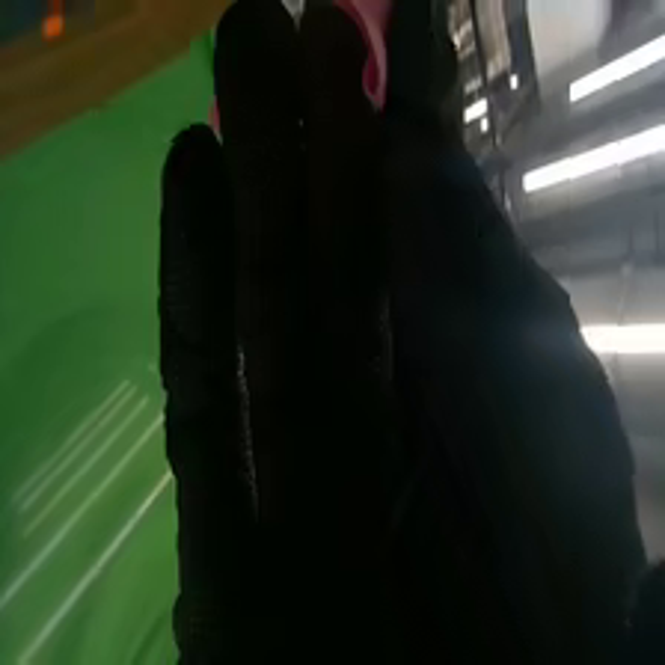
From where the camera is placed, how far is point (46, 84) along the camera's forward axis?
0.258 metres

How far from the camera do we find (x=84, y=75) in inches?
11.18

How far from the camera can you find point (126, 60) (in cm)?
31.7

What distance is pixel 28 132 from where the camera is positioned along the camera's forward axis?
0.286m

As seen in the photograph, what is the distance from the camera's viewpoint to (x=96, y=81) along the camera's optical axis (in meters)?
0.304

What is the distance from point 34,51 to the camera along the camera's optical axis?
22.5 cm

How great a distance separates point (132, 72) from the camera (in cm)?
34.2

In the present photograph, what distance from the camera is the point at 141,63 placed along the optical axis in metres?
0.343

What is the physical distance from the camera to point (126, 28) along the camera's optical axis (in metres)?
0.280

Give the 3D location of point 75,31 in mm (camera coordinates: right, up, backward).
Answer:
(-186, 121, -238)
